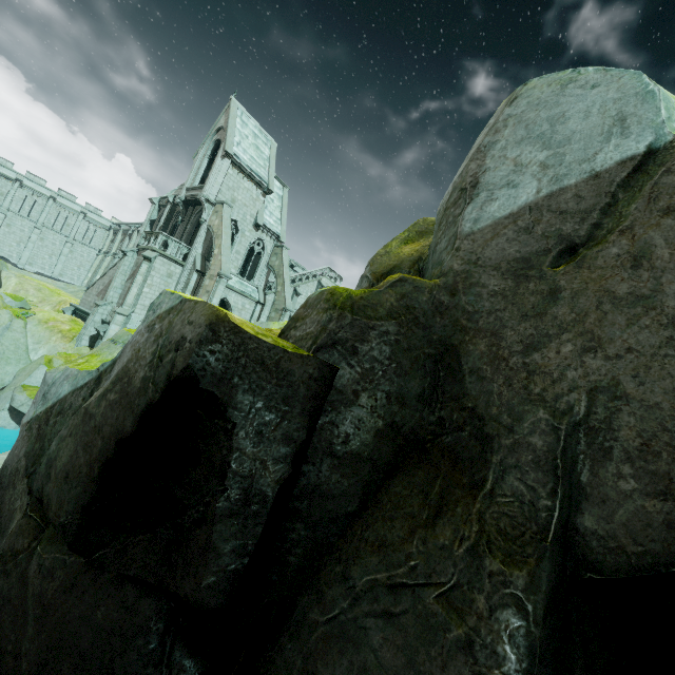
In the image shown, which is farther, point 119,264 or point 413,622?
point 119,264

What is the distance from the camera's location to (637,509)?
2.04m

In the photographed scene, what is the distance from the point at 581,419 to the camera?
2.25 m

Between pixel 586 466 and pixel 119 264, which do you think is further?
pixel 119 264

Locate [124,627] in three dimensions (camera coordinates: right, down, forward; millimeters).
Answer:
(-1754, 2389, 2785)

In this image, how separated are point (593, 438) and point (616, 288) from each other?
1.07 metres

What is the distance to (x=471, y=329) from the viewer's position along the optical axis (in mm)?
2873

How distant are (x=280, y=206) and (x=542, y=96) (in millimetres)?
33678

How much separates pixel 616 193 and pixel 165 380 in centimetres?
394

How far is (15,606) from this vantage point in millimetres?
3195

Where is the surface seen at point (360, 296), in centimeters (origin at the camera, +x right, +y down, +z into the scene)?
(21, -38, 316)

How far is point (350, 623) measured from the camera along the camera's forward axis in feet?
8.11

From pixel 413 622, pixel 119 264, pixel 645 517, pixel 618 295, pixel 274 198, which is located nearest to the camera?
pixel 645 517

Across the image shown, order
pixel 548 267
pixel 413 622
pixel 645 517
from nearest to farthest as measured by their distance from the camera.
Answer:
pixel 645 517, pixel 413 622, pixel 548 267

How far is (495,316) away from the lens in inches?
110

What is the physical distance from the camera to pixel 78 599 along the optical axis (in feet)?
9.19

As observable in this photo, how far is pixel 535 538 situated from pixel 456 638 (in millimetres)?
768

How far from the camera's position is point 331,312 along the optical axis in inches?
121

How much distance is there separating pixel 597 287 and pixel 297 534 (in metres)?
3.04

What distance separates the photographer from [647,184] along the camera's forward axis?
263 centimetres

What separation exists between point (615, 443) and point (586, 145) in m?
2.57

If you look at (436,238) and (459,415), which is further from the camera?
(436,238)

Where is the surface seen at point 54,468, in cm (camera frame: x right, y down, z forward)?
(-270, 125, 322)
